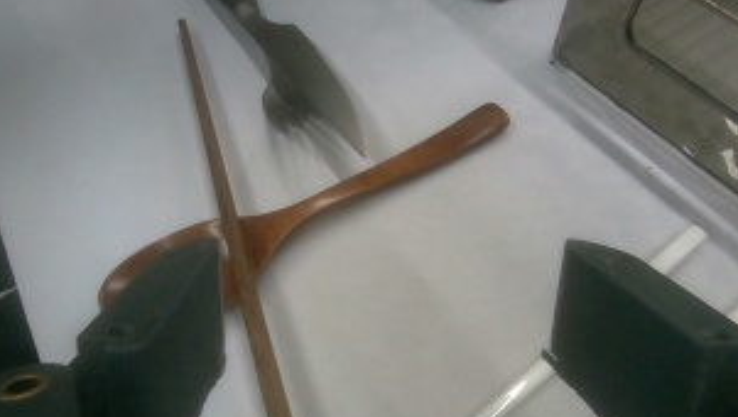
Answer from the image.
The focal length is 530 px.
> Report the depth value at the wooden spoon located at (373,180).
0.222 m.
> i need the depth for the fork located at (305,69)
0.247 m.
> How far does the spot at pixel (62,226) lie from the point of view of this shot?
0.226 m.
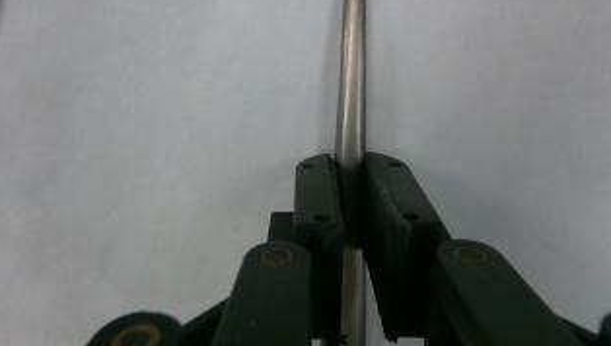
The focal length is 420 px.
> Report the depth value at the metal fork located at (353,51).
0.100 m.
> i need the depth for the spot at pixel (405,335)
0.076 m.
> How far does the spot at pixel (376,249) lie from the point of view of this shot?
0.082 m.
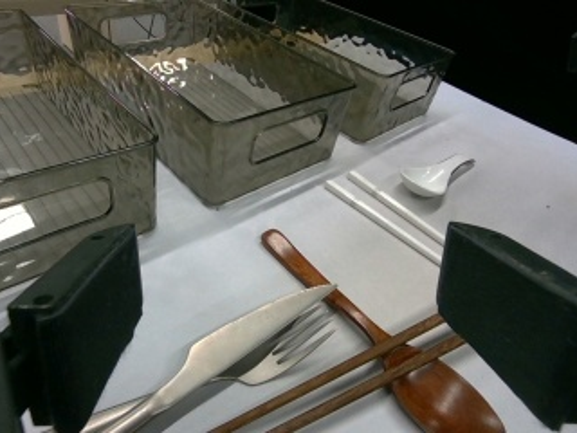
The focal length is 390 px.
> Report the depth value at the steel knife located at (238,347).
0.210 m.
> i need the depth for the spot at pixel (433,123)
0.496 m.
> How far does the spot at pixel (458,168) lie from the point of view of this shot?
0.407 m.
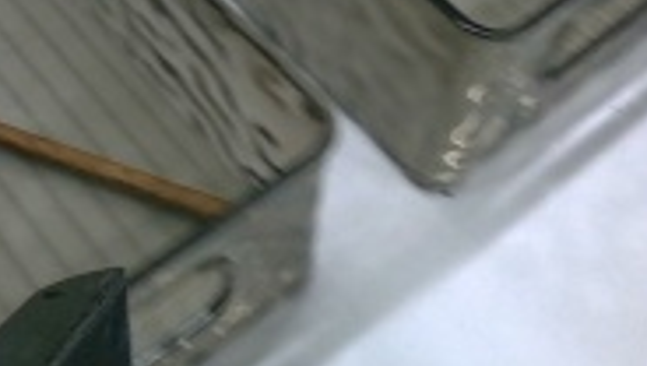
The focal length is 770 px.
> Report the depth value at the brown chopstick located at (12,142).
0.240 m.
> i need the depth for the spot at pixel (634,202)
0.249 m.
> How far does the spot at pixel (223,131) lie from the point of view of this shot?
0.233 m.
